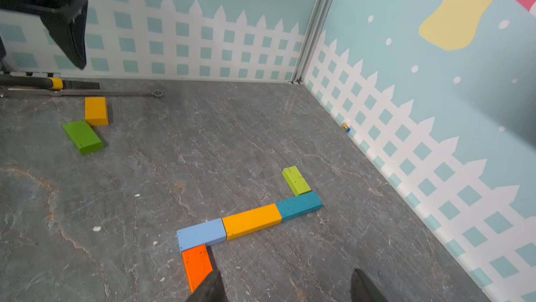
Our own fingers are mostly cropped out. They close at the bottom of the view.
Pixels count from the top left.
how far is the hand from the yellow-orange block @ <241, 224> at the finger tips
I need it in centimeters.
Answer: 24.7
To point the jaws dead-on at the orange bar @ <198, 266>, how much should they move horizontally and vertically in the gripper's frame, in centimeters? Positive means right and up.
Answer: -11.4, -14.3
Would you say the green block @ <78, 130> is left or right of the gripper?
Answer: left
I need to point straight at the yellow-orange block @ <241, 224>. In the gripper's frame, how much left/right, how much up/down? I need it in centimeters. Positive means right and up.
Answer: -7.1, -13.5
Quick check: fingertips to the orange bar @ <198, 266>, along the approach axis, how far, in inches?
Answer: 5.1
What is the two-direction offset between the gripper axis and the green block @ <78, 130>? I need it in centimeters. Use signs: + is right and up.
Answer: -33.7, -2.4
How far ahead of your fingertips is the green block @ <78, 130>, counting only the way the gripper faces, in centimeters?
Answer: 26.9
